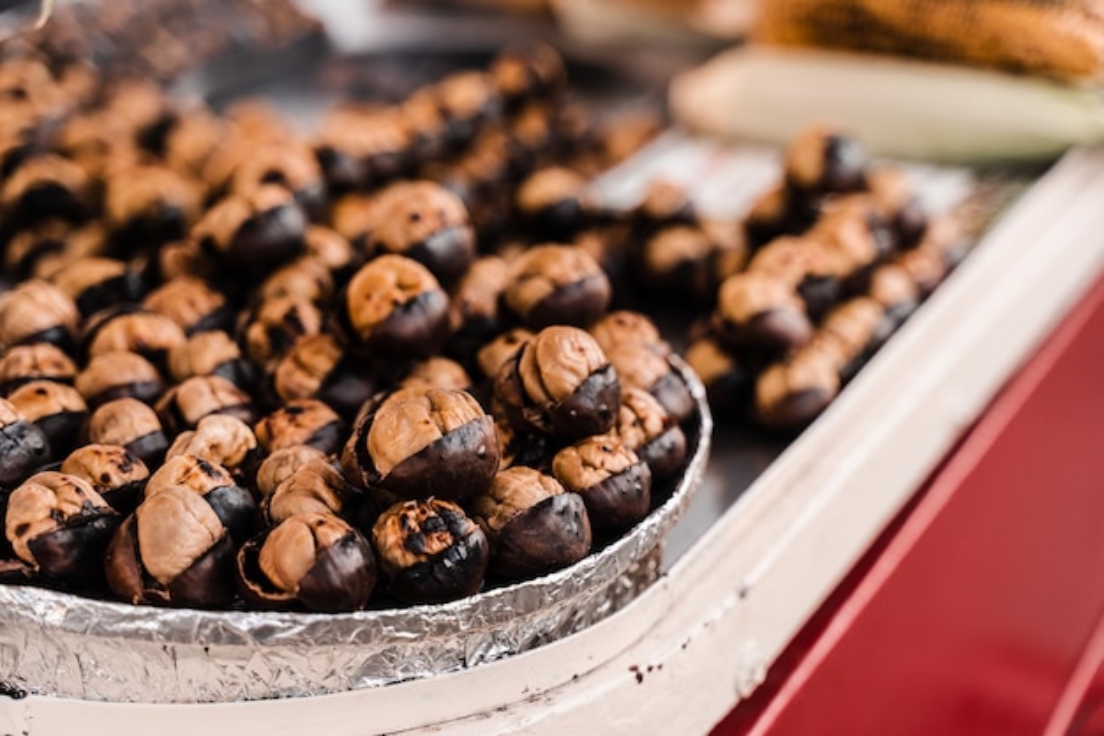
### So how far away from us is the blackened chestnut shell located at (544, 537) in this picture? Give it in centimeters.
41.3 centimeters

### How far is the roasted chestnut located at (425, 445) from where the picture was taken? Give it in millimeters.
405 millimeters

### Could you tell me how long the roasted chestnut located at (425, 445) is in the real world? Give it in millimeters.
35 millimeters

